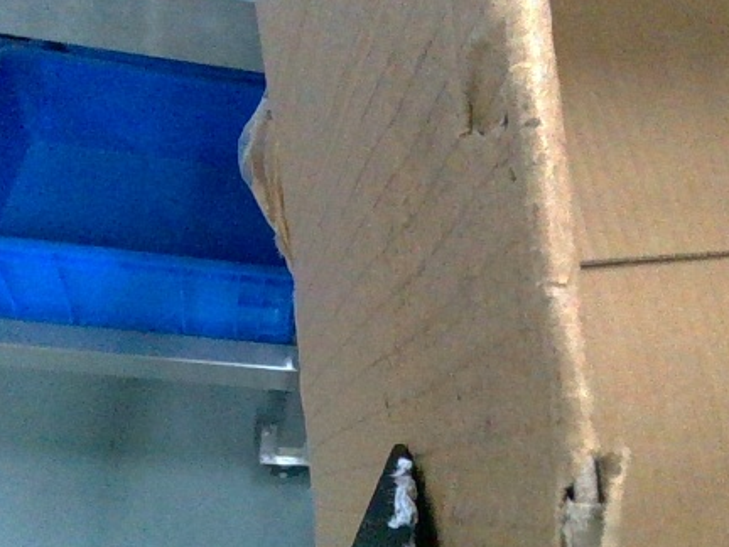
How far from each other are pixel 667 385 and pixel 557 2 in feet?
0.588

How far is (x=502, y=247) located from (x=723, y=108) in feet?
1.054

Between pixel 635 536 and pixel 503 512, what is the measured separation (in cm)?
22.2

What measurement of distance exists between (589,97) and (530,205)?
27.9 centimetres

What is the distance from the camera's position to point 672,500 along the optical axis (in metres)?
0.261

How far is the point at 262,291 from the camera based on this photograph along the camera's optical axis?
0.776 metres

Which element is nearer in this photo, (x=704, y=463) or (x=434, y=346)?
(x=434, y=346)

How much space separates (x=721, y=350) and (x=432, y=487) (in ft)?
0.820

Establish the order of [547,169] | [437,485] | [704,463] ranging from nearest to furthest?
1. [547,169]
2. [437,485]
3. [704,463]

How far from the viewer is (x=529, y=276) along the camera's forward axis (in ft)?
0.197

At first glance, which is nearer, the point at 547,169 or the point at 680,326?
the point at 547,169

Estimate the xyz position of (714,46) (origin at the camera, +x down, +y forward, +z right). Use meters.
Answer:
(-0.114, 0.344, 0.176)

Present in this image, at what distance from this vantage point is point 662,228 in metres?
0.299

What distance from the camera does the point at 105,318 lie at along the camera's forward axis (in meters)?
0.828

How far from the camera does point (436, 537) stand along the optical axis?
81mm

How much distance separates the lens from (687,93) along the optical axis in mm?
329

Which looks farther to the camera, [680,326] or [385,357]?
[680,326]

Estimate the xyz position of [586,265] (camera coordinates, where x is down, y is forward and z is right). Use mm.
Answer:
(-3, 284, 93)

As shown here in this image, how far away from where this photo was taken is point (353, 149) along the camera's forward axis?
115 mm

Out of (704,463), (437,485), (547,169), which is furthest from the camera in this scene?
(704,463)

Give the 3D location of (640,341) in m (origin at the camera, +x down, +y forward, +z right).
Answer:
(0.029, 0.279, 0.116)

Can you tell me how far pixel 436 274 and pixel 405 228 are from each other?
0.041 feet

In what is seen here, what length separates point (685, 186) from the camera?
31.0cm
